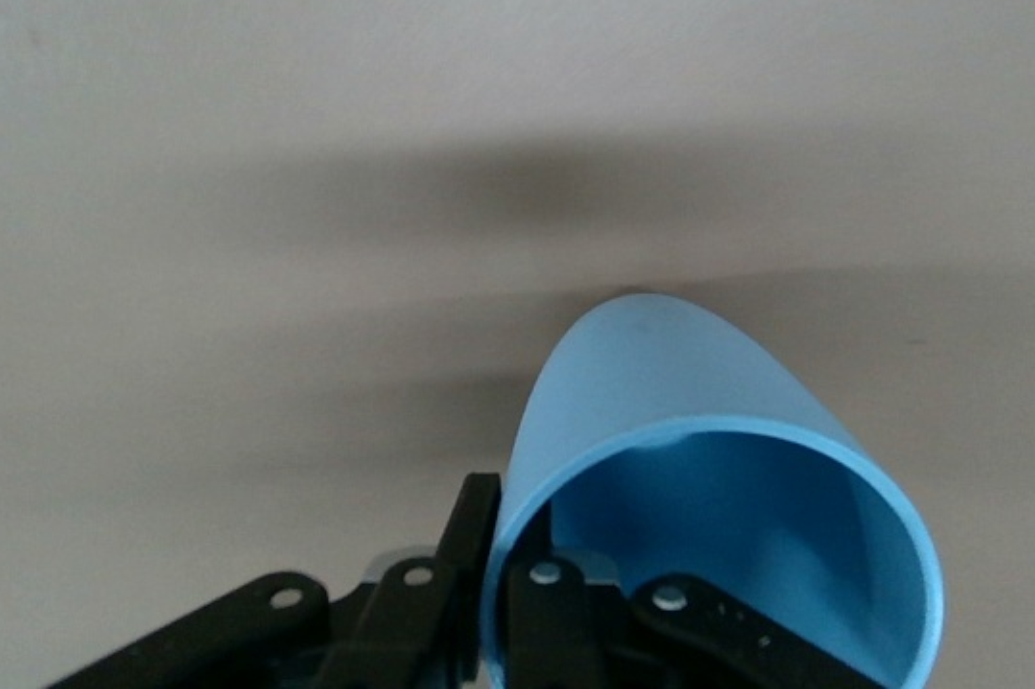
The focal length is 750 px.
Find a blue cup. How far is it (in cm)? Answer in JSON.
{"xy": [682, 457], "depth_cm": 23.5}
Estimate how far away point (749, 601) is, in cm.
18.9
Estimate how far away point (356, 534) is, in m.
0.260
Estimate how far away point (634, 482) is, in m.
0.229
